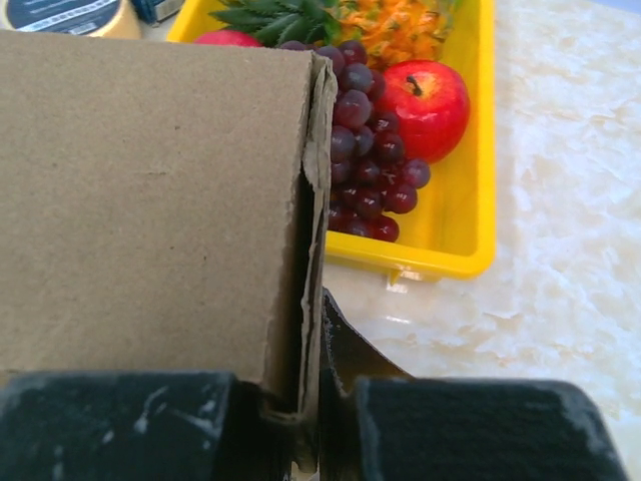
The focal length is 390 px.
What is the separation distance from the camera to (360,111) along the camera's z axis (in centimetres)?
21.6

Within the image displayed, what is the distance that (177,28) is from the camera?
0.295 metres

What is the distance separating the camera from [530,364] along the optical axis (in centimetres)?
26.5

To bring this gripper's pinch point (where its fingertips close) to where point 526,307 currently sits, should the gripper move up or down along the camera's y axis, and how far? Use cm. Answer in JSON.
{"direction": "down", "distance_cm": 2.6}

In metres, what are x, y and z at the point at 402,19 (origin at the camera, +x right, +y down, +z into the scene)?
(0.059, -0.161, 0.280)

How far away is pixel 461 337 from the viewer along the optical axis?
0.271m

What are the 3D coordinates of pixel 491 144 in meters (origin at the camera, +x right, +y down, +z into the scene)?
(0.115, -0.067, 0.263)

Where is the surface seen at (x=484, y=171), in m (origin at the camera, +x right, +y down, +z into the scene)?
(0.106, -0.047, 0.253)

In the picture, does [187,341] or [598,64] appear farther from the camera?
[598,64]

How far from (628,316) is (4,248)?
1.169 feet

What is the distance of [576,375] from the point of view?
0.864 ft

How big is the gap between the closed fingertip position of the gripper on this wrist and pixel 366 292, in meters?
0.138

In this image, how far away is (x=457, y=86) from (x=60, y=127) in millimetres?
259

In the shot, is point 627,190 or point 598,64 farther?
point 598,64

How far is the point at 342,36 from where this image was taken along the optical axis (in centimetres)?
29.4

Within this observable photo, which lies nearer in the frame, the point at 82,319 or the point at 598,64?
the point at 82,319

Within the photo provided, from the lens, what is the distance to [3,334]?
6.0 cm

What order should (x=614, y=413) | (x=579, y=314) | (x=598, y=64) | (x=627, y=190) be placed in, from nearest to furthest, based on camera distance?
(x=614, y=413) → (x=579, y=314) → (x=627, y=190) → (x=598, y=64)

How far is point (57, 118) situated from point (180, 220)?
1.42 inches

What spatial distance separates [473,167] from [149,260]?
0.242m

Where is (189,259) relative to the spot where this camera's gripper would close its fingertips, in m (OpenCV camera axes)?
(-0.019, -0.018, -0.082)

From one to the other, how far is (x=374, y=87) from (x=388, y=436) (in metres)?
0.240

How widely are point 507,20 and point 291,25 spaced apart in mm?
255

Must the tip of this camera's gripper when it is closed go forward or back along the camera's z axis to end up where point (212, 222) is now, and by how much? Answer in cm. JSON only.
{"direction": "back", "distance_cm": 7.9}

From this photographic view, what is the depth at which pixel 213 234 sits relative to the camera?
69mm

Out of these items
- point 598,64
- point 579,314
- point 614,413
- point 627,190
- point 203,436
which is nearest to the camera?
point 203,436

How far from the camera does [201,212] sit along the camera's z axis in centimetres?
7.1
